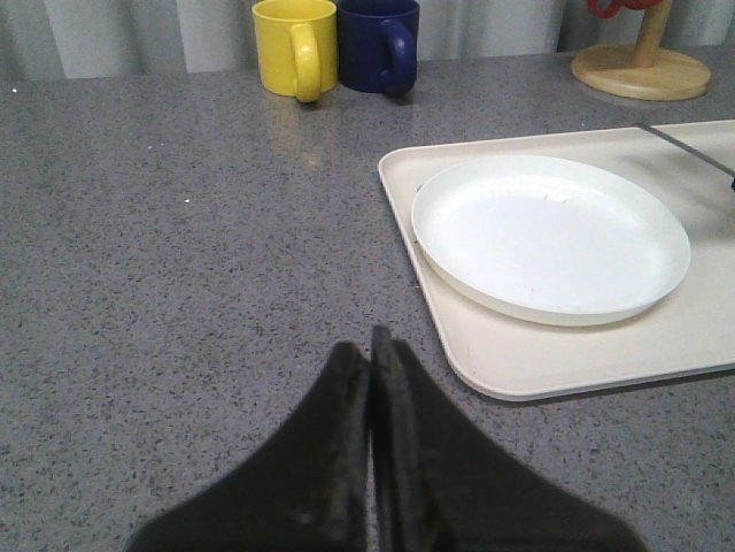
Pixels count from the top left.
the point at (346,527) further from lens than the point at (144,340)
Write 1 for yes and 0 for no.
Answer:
0
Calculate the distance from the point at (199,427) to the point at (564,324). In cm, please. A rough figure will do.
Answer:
21 cm.
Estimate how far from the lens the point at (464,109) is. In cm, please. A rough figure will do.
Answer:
58 cm.
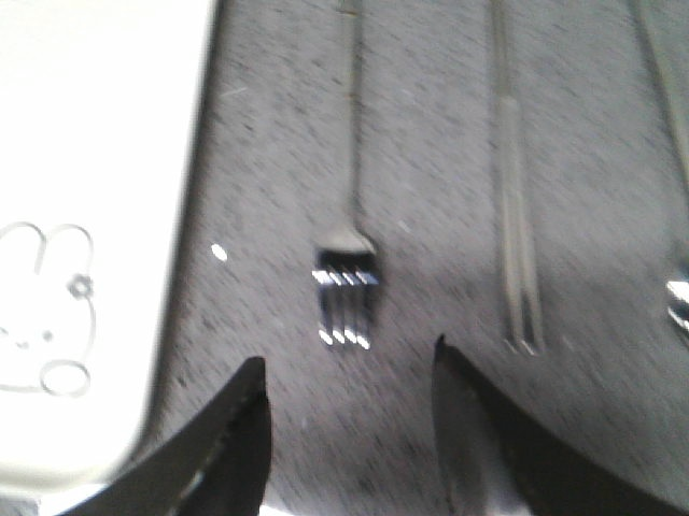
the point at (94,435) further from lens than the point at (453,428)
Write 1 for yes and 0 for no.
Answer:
1
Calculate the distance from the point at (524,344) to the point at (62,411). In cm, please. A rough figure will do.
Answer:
19 cm.
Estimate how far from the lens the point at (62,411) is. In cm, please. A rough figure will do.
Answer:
22 cm.
